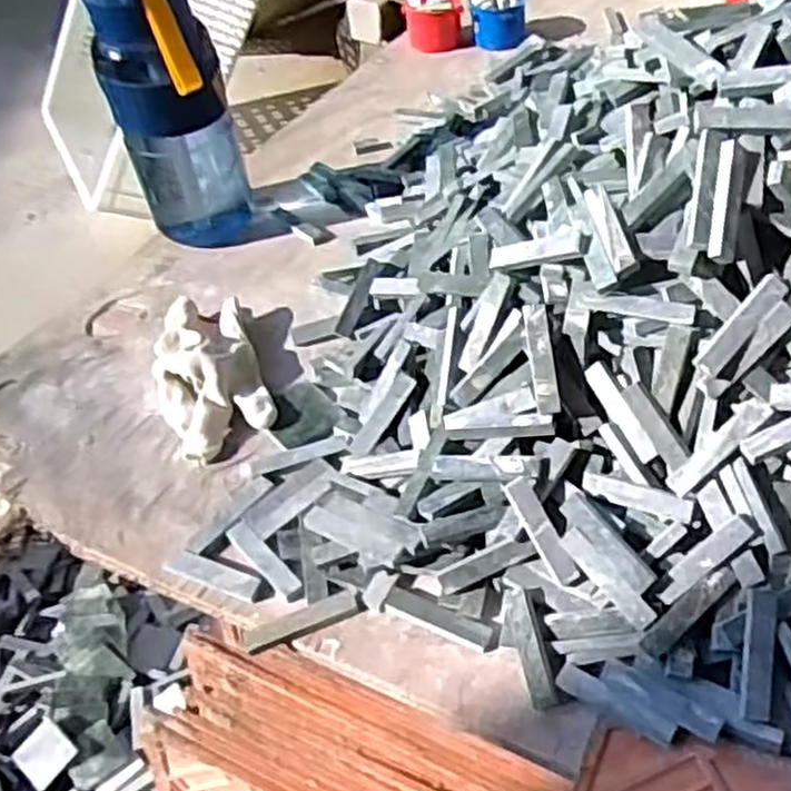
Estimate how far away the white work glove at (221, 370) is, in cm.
57.9
